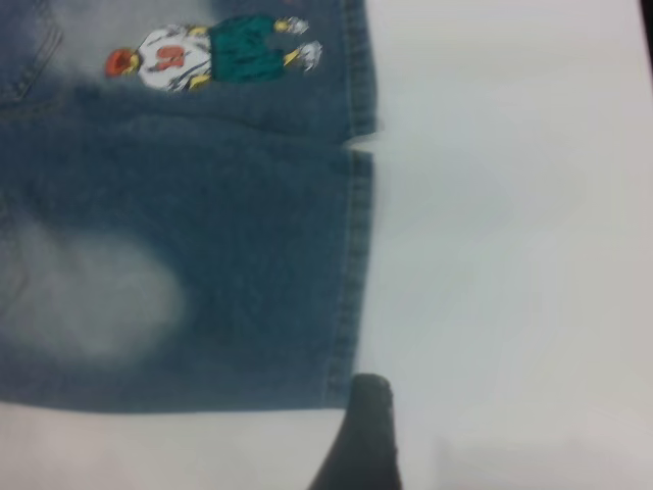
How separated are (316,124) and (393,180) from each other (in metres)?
0.071

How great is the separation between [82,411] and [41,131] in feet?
0.692

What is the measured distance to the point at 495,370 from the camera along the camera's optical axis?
1.289ft

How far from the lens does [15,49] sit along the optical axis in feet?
1.621

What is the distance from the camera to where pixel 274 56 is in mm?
475

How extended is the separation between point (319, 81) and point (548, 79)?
0.164 m

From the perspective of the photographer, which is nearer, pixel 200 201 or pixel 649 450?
pixel 649 450

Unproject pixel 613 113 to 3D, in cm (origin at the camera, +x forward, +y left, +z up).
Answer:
(43.5, -20.3, 9.5)

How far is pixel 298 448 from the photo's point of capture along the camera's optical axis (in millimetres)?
391

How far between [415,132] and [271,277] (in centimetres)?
14.6

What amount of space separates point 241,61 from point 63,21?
0.505 feet

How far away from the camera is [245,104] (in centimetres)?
46.4

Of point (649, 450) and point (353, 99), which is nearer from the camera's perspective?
point (649, 450)

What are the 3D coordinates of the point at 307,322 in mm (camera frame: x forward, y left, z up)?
(411, 9, -47)

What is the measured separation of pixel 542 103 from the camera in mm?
442

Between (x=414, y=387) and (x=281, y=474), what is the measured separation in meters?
0.099

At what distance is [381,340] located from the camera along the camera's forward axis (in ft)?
1.327

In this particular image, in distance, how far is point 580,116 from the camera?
1.434 ft

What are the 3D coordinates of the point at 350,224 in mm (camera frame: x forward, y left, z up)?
(428, -20, 18)

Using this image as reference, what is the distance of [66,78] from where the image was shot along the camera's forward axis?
1.596 feet

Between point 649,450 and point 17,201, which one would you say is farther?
point 17,201
